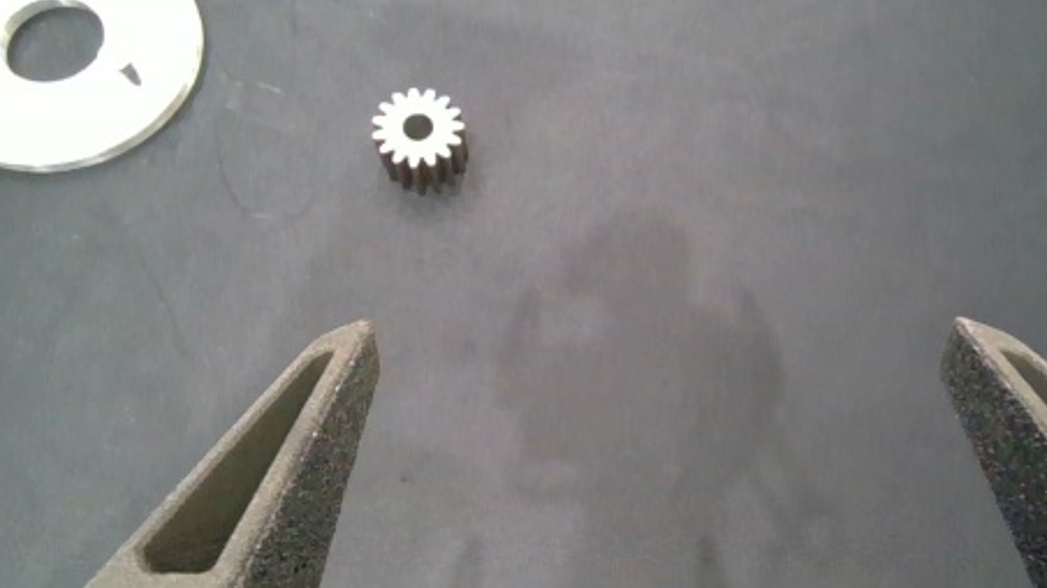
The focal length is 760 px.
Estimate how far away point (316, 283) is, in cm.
35.5
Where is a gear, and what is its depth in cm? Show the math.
Pixel: (420, 123)
Edges: (407, 94), (438, 188)
Size in pixels = sqrt((438 - 407)**2 + (188 - 94)**2) = 99 px
Actual size ~ 4.6 cm
Depth = focal length * actual size / size in pixels = 760 * 4.6 / 99 = 35.3 cm
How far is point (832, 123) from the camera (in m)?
0.394
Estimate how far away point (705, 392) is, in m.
0.354
